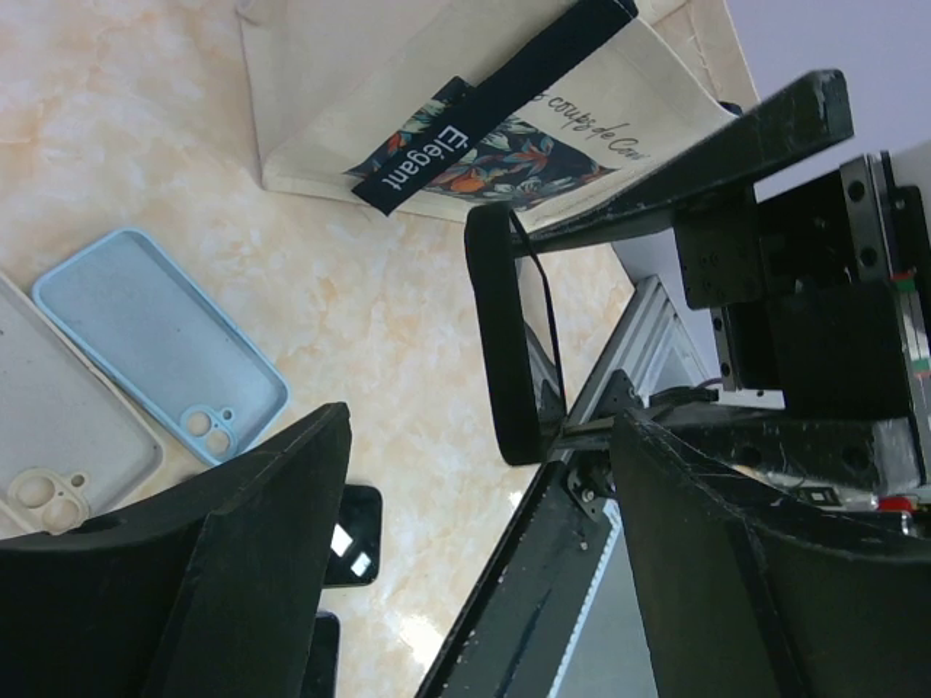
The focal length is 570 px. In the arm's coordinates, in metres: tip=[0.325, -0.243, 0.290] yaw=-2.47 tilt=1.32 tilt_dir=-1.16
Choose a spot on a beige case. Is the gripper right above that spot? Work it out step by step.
Beige case: pixel (79, 447)
Going straight down, the gripper lands at: (476, 422)
Error right in the picture ≈ -0.048 m
Error up in the picture ≈ 0.022 m (as if seen from straight overhead; perspective puts the point's pixel below the landing spot)
Picture right, in the arm's axes = (cos(yaw), sin(yaw)) = (cos(-2.47), sin(-2.47)) = (-0.783, -0.622)
Picture up, in the arm's axes = (-sin(yaw), cos(yaw)) = (0.622, -0.783)
Move = error right * picture right + error up * picture up = -0.048 * (-0.783, -0.622) + 0.022 * (0.622, -0.783) = (0.051, 0.013) m
Target = tip + move = (0.325, -0.243) + (0.051, 0.013) = (0.376, -0.230) m
Length of the move = sqrt(0.051^2 + 0.013^2) = 0.053 m
Lined up (within 0.02 m)? 0.053 >= 0.02, so no
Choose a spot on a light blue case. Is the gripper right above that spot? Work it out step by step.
Light blue case: pixel (121, 298)
Going straight down, the gripper lands at: (476, 422)
Error right in the picture ≈ -0.045 m
Error up in the picture ≈ 0.111 m
Picture right, in the arm's axes = (cos(yaw), sin(yaw)) = (cos(-2.47), sin(-2.47)) = (-0.783, -0.622)
Picture up, in the arm's axes = (-sin(yaw), cos(yaw)) = (0.622, -0.783)
Move = error right * picture right + error up * picture up = -0.045 * (-0.783, -0.622) + 0.111 * (0.622, -0.783) = (0.104, -0.059) m
Target = tip + move = (0.325, -0.243) + (0.104, -0.059) = (0.429, -0.302) m
Length of the move = sqrt(0.104^2 + (-0.059)^2) = 0.120 m
Lined up (within 0.02 m)? 0.120 >= 0.02, so no
